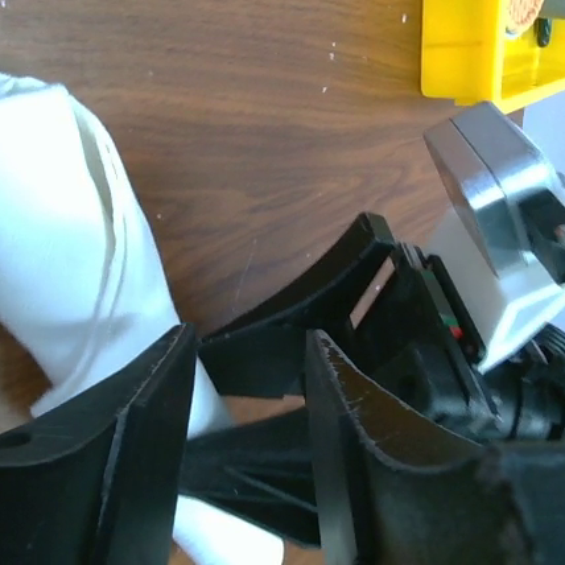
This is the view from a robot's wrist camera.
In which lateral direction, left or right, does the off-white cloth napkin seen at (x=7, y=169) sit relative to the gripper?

From what I can see, left.

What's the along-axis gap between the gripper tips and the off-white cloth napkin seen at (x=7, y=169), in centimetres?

Around 2.6 cm to go.

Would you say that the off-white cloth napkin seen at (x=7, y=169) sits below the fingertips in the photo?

No.

